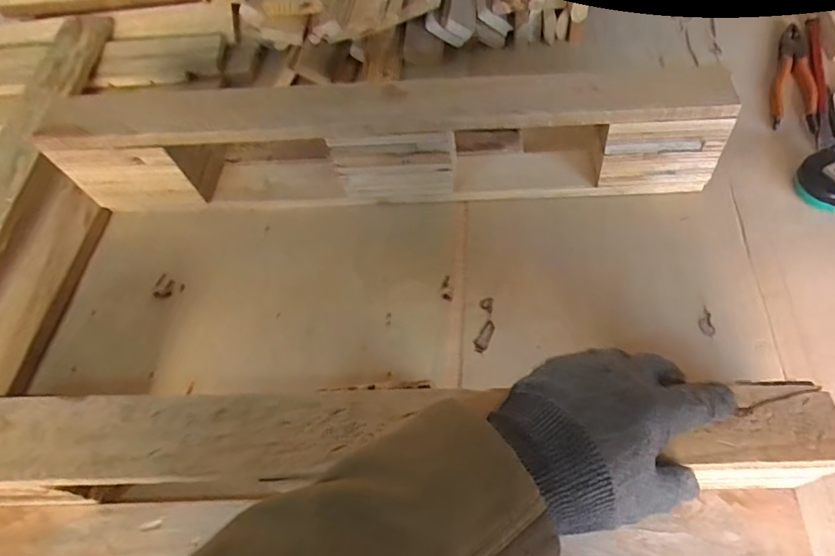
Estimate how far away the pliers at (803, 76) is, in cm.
63.3
